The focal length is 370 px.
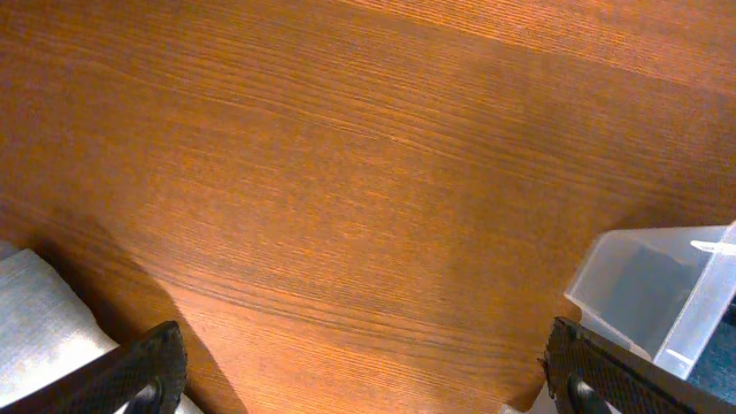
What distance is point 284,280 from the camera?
315 mm

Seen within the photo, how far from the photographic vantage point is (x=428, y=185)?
31.1 cm

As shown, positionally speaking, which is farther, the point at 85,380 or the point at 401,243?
the point at 401,243

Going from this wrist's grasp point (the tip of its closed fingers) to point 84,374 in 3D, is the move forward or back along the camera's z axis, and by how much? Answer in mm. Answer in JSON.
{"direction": "back", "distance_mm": 28}

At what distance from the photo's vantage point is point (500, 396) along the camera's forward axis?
310 mm

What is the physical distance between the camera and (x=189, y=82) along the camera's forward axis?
12.47 inches

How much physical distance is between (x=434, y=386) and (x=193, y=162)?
278mm

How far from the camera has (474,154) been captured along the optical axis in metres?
0.310

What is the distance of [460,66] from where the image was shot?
1.016ft

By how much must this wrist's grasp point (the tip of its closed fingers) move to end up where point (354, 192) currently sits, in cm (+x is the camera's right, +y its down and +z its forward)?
(-1.1, -4.6, 21.8)

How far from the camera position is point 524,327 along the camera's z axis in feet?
1.014

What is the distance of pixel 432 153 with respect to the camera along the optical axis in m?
0.311

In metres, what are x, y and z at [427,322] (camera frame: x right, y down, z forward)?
(0.048, 0.096, 0.311)

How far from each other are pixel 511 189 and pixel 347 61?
173 millimetres

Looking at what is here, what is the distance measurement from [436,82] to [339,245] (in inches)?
6.23

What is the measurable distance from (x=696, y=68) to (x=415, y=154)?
24.1cm

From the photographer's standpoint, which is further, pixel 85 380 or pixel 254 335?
pixel 254 335

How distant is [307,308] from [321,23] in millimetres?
240

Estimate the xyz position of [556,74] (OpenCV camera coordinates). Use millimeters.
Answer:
(154, -111, 307)

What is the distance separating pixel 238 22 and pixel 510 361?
1.201ft

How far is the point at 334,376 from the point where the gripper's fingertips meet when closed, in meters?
0.246

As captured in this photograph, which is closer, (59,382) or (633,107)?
(59,382)

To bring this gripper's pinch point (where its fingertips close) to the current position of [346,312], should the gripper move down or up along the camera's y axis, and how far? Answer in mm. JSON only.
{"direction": "down", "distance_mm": 54}

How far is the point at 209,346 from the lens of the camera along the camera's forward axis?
12.47 inches

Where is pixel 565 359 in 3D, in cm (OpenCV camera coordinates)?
(4.6, 3.6, 8.7)
